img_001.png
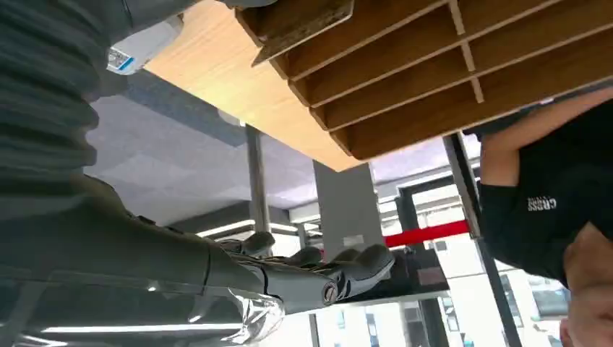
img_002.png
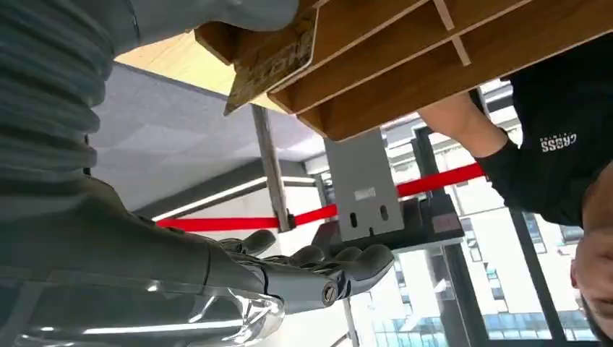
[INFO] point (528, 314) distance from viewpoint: 300cm.
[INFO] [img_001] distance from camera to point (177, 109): 170cm.
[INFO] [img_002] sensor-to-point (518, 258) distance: 312cm.
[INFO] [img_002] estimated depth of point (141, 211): 428cm.
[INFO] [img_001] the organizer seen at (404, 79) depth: 21cm.
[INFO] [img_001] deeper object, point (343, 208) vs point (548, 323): Point (548, 323).
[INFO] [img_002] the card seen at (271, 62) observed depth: 15cm.
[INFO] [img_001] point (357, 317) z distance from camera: 380cm.
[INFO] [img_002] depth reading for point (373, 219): 100cm.
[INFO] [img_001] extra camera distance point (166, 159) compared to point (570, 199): 164cm.
